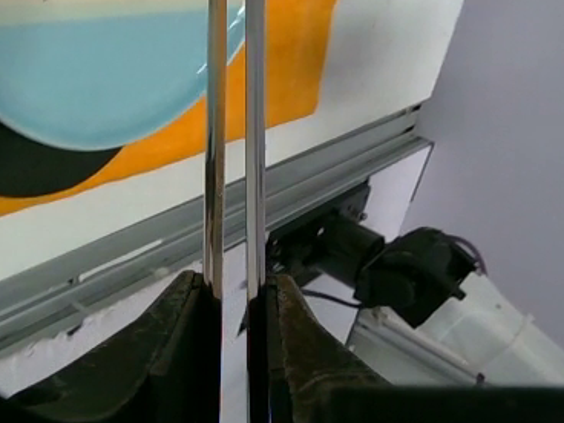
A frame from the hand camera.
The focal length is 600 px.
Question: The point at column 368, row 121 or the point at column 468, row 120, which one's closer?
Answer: The point at column 368, row 121.

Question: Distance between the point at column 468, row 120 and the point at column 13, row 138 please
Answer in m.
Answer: Roughly 0.653 m.

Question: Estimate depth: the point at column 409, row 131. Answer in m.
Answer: Roughly 0.800 m.

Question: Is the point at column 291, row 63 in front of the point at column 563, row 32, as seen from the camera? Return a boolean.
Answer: True

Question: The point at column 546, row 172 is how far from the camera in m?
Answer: Roughly 0.766 m.

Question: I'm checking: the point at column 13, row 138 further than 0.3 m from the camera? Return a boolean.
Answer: False

